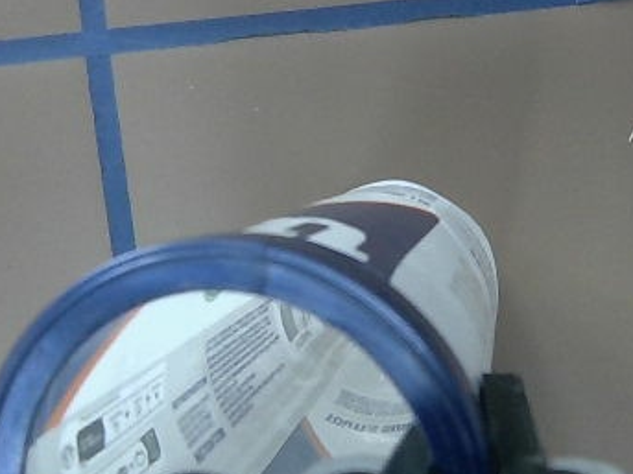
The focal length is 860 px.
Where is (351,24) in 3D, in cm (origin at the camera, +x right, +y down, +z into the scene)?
(1.4, -8.4, 34.2)

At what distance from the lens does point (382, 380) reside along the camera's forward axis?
220 mm

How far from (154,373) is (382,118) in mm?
190

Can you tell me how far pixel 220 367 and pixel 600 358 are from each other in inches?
8.20

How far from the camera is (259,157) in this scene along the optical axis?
1.145 ft

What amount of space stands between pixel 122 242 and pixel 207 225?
34mm

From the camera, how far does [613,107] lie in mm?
337

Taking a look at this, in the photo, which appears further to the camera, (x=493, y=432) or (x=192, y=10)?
(x=192, y=10)

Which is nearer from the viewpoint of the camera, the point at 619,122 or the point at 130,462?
the point at 130,462

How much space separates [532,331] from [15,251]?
210 millimetres

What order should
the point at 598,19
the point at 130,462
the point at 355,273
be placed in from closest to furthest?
the point at 355,273 → the point at 130,462 → the point at 598,19

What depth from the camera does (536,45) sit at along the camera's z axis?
0.337m

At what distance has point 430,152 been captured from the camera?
34.4cm

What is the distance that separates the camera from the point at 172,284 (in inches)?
5.40

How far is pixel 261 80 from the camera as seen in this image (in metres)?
0.346

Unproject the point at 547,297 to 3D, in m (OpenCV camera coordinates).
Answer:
(0.094, 0.025, 0.345)

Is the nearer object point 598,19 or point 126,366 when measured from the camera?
point 126,366

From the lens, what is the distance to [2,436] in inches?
5.91

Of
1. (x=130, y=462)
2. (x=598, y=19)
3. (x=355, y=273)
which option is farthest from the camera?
(x=598, y=19)

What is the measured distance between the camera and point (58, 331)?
14.5cm

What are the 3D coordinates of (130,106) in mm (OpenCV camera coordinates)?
(-73, -52, 351)

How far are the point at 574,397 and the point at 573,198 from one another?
0.082 m
